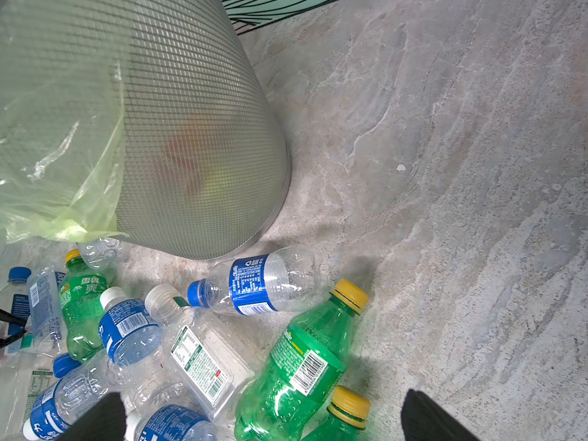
Counting pixel columns from the left edge, does the green bottle seen at 83,285 sit in a lower-numbered column than the blue-capped bottle seen at 274,282?
a) no
b) yes

b) yes

Which is horizontally closer to the image's left edge, the green bottle seen at 83,285 or the blue-capped bottle seen at 274,282?
a) the green bottle
b) the blue-capped bottle

a) the green bottle

